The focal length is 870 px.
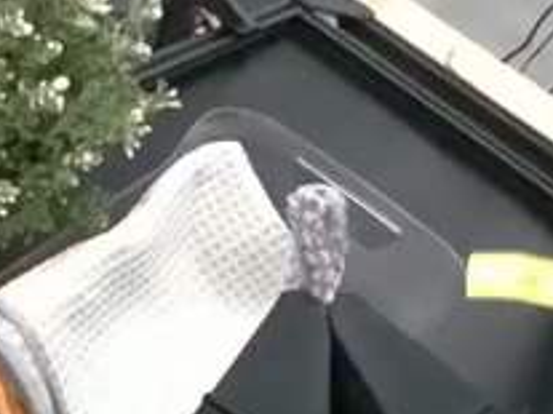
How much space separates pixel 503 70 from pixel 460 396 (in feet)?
2.659

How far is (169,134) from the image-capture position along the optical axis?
62.4 cm

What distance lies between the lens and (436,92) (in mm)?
764

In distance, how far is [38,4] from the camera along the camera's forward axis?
34.2 centimetres

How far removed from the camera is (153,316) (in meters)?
0.432

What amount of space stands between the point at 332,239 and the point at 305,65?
647mm

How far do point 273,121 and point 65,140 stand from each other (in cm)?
33.3

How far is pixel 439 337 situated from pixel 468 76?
33.0 cm

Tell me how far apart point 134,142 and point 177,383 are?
0.128 metres

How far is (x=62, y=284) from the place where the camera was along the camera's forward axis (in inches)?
14.52

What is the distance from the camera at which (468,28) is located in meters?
2.747

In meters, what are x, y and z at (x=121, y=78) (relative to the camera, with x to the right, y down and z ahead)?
(-0.070, -0.058, 0.384)

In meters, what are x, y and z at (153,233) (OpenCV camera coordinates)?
(-0.061, 0.013, 0.425)

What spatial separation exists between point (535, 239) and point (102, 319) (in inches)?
15.81

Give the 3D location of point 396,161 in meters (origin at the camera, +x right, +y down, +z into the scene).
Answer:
(0.095, -0.037, 0.694)

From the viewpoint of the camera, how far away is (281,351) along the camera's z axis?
0.286 ft

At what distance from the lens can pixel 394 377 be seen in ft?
0.265

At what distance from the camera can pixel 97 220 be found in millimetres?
395
